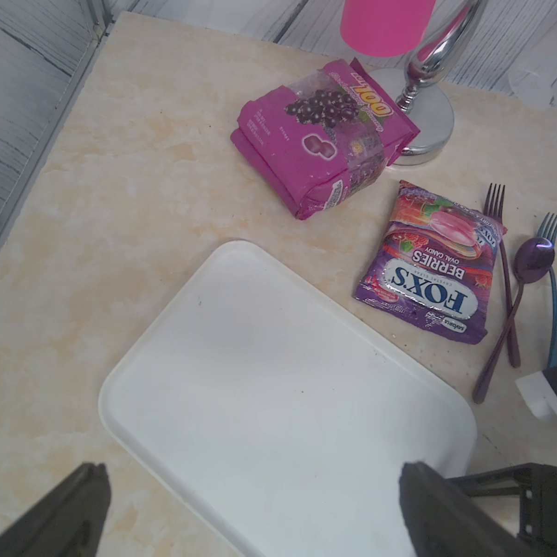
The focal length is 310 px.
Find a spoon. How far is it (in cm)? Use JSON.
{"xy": [534, 258], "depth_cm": 34.5}
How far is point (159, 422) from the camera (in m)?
0.277
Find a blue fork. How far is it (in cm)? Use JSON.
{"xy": [550, 225], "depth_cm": 38.5}
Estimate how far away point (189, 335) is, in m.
0.304
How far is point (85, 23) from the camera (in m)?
0.481
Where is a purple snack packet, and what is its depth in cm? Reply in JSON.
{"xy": [321, 134], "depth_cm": 32.0}
